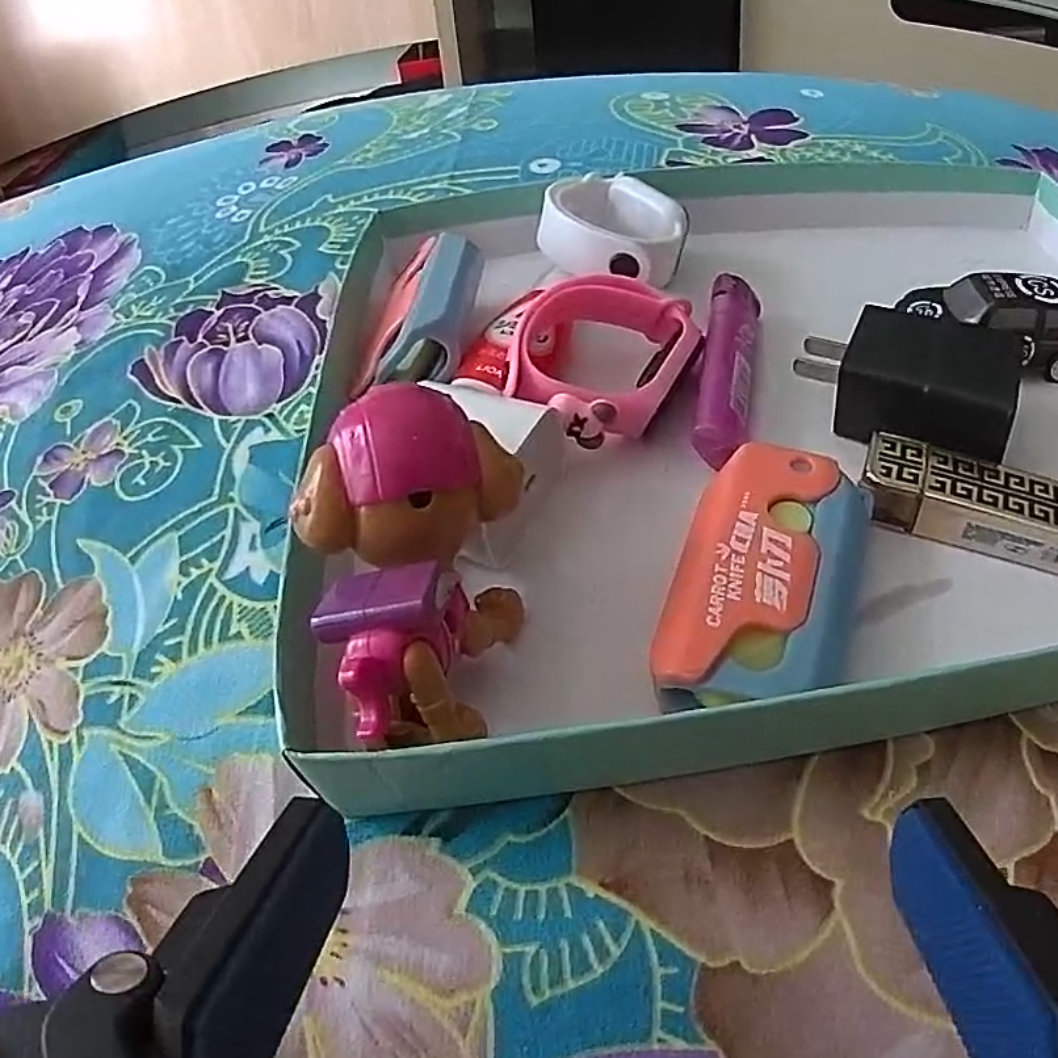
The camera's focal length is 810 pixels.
> Is the black charger closer to the image's left edge than to its right edge?
no
> With image x growing to the right, if the target is the black charger and the gripper is at the pink cap near (402, 441), is the error (target x minus gripper x) negative or positive?
positive
